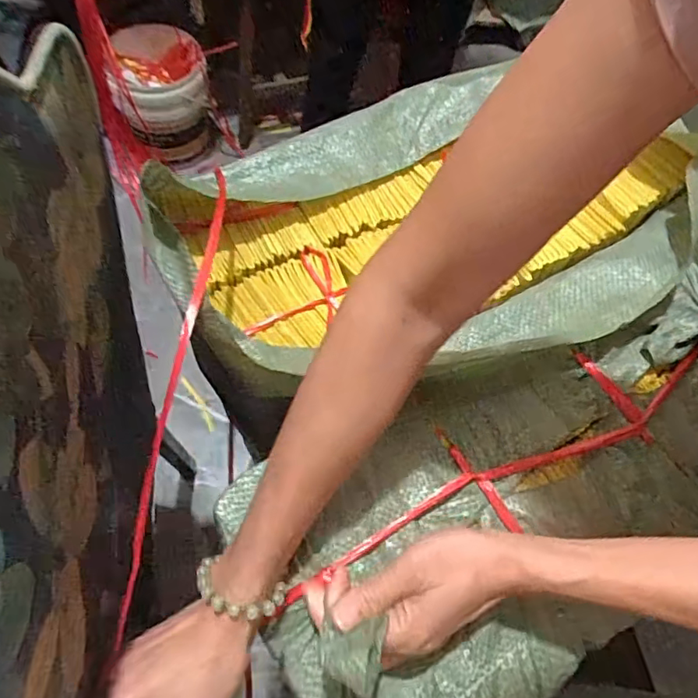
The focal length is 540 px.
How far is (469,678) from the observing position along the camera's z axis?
35.0 centimetres

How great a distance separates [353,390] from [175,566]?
89.0 centimetres

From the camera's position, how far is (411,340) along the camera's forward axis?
0.30m

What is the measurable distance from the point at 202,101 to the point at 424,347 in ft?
4.38

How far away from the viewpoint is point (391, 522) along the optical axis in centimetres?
39.2

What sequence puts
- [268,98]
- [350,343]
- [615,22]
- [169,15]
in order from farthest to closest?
[268,98]
[169,15]
[350,343]
[615,22]

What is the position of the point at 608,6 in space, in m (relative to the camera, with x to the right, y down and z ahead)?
(0.099, -0.130, 0.206)

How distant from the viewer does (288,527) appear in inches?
12.72

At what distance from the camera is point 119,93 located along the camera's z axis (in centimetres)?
127.8

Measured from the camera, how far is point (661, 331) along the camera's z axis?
0.47 meters

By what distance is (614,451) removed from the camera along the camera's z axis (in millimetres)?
428

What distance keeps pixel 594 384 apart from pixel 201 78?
1.26 m

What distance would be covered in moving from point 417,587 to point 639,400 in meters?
0.26

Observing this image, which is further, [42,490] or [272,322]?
[272,322]

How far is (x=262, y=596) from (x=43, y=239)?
0.775 ft

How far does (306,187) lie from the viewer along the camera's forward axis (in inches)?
20.88

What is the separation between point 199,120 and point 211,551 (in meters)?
1.09

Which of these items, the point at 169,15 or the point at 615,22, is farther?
the point at 169,15

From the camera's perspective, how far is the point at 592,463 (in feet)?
1.38

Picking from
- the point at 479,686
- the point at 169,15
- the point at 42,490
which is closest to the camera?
the point at 42,490

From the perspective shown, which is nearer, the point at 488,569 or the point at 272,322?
the point at 488,569

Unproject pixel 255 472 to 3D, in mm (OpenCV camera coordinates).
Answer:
(-70, 93, 406)

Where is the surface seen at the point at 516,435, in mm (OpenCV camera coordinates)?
(133, 69, 428)
